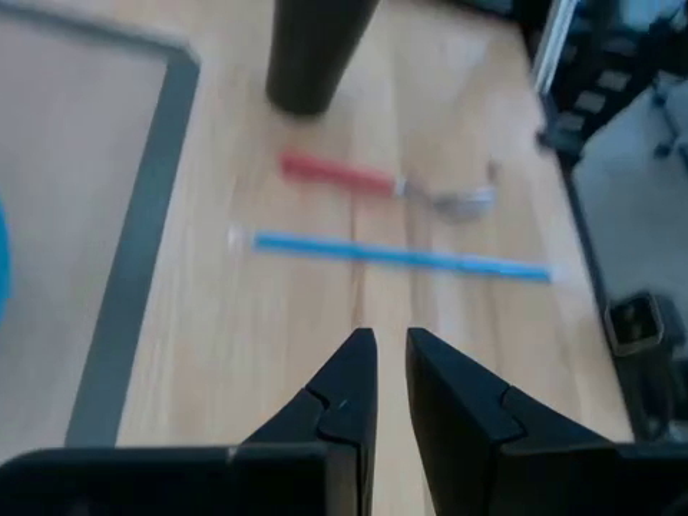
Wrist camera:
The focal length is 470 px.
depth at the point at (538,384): 36 centimetres
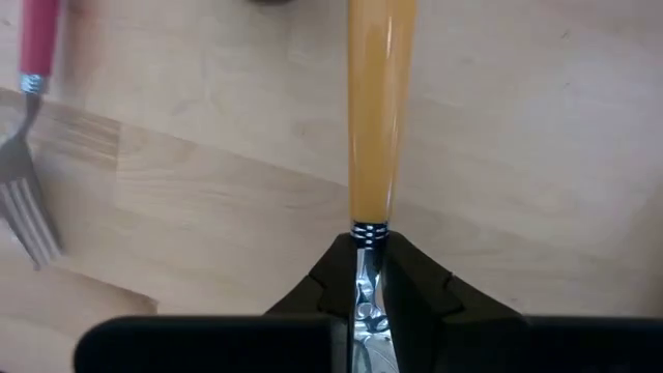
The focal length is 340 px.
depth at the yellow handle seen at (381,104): 8 centimetres
